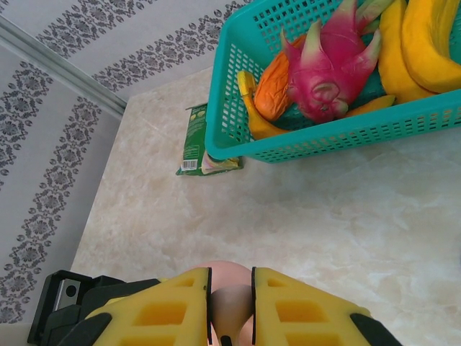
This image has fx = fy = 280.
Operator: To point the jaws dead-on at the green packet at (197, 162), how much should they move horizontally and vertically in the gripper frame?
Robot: 5.5 cm left, 11.8 cm down
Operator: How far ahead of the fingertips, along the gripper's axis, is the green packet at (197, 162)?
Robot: 37.9 cm
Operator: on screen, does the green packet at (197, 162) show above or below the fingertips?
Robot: above
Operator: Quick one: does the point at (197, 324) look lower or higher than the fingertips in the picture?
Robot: lower
